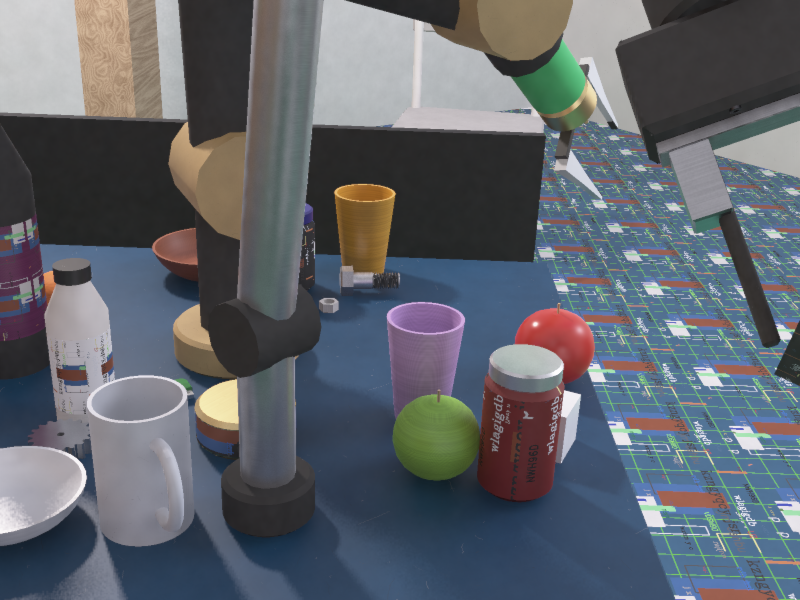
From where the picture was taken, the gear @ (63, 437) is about 769 millimeters away.
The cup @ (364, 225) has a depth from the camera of 1113 millimeters.
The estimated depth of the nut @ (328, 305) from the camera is 1048 millimeters.
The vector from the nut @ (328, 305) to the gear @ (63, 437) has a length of 357 millimeters.
